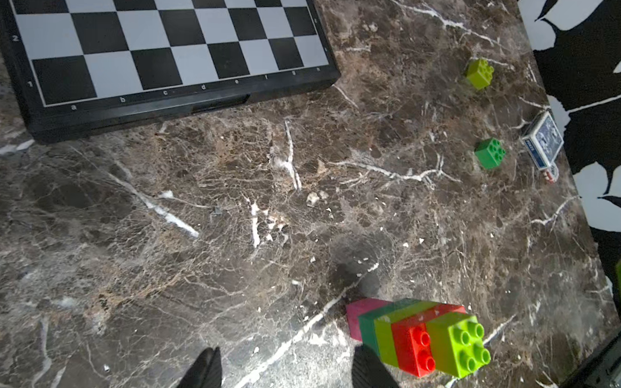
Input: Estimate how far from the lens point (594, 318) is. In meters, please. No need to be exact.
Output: 0.56 m
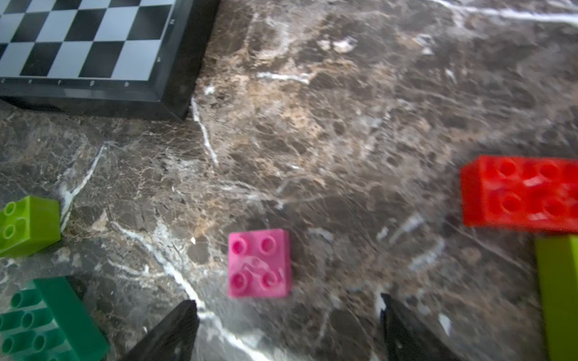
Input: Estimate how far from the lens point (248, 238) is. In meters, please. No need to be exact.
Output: 0.12 m
